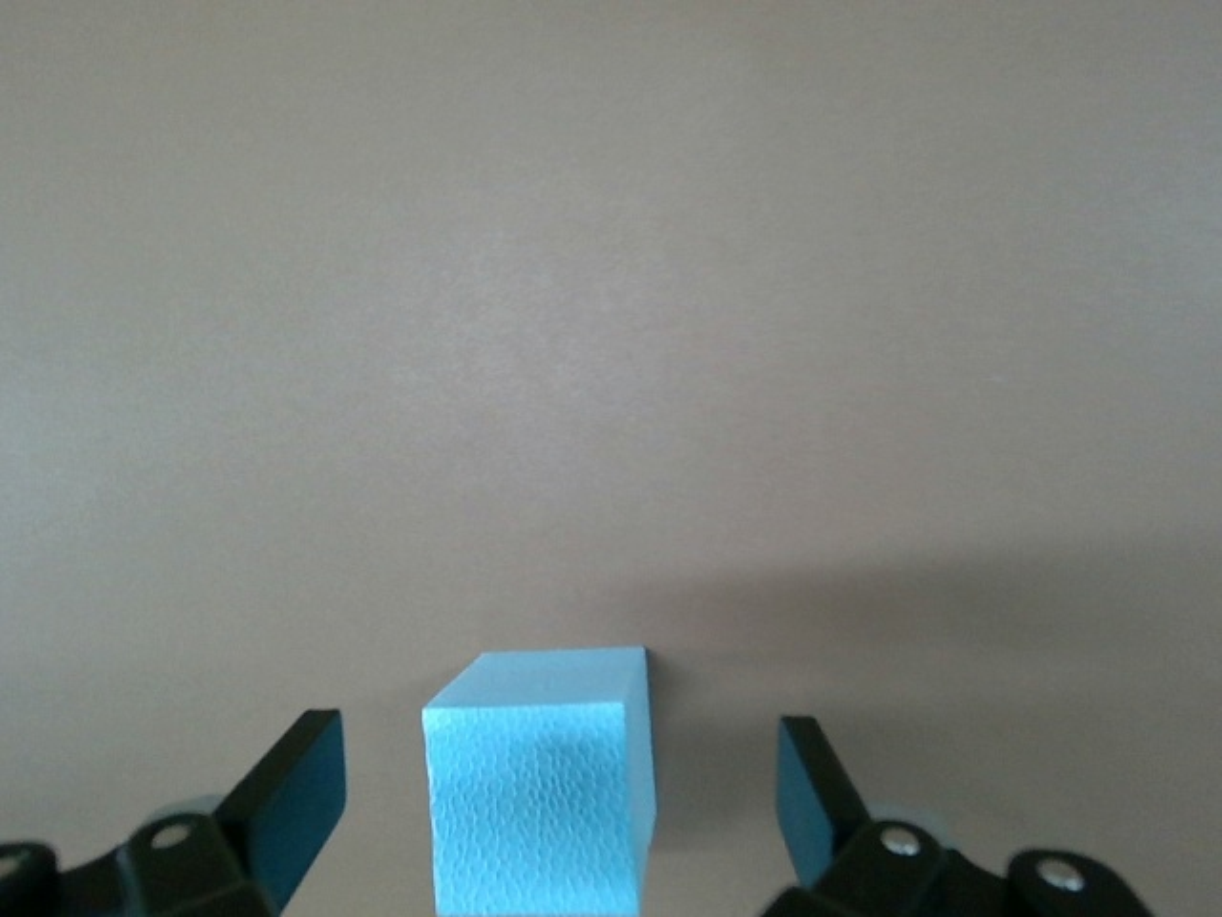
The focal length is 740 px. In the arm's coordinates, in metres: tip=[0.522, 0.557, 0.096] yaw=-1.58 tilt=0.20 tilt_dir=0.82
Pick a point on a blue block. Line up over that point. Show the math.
Blue block: at (541, 784)
Going straight down, the gripper lands at: (604, 668)
Offset right in the picture: about -0.014 m
Offset up in the picture: about -0.026 m
Picture right, in the arm's axes = (cos(yaw), sin(yaw)) = (cos(-1.58), sin(-1.58)) = (-0.009, -1.000)
Picture up, in the arm's axes = (-sin(yaw), cos(yaw)) = (1.000, -0.009)
Move = offset right * picture right + offset up * picture up = -0.014 * (-0.009, -1.000) + (-0.026) * (1.000, -0.009) = (-0.026, 0.014) m
Target = tip + move = (0.522, 0.557) + (-0.026, 0.014) = (0.496, 0.571) m
Length of the move = sqrt((-0.026)^2 + 0.014^2) = 0.030 m
Lined up before the move (within 0.02 m)? 0.030 >= 0.02, so no
